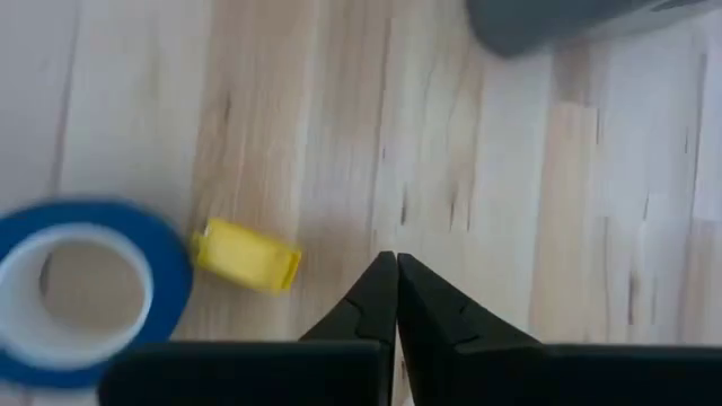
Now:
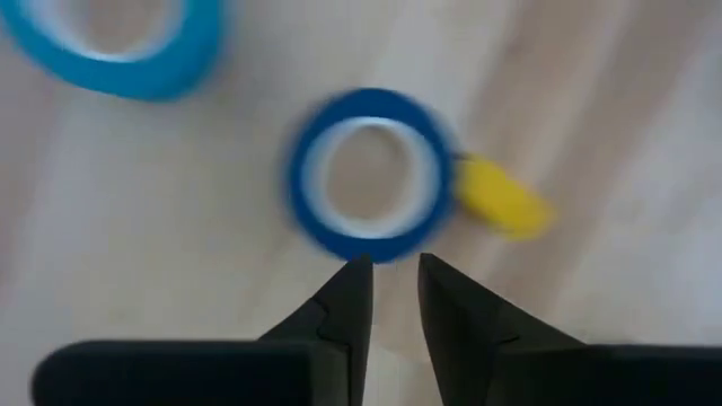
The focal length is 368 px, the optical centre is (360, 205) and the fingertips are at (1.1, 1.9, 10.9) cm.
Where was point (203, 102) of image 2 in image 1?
out of view
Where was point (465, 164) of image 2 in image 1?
[200, 237]
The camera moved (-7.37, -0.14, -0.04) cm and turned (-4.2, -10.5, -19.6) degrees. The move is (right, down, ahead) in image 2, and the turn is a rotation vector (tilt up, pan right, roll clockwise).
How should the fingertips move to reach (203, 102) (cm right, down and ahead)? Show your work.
Match in image 1: out of view, so can't triangulate
Depth by eye ~ 14.1 cm
Right of the camera = (x - centre x) * depth / focal length = (203 - 360) * 14.1 / 368 = -6.0 cm
Down from the camera = (y - centre y) * depth / focal length = (102 - 205) * 14.1 / 368 = -3.9 cm
Offset = (right, down, depth) - fingertips = (-6.0, -3.9, 14.1) - (1.1, 1.9, 10.9) = (-7.1, -5.8, 3.2) cm
Between the fingers? no
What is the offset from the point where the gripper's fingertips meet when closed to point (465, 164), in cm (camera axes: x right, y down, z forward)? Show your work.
Match in image 1: (200, 237)
Lens distortion: small
With the camera's turn undone = (200, 237) rotated by (4.2, 10.5, 19.6) degrees = (277, 168)
Shift in x = 277 - 465 = -188 px
Pixels from centre = 277 - 360 = -83 px
Depth = (focal length * move right - pixels from centre * move ahead) / shift = (368 * (-7.37) - (-83) * (-0.04)) / (-188) = (-2712.16 - 3.32) / (-188) = -2715.48 / (-188) = 14.4 cm
Right of the camera = (x - centre x) * depth / focal length = (465 - 360) * 14.4 / 368 = 4.1 cm
Down from the camera = (y - centre y) * depth / focal length = (164 - 205) * 14.4 / 368 = -1.6 cm
Offset = (right, down, depth) - fingertips = (4.1, -1.6, 14.4) - (1.1, 1.9, 10.9) = (3.0, -3.5, 3.5) cm
Between the fingers? no
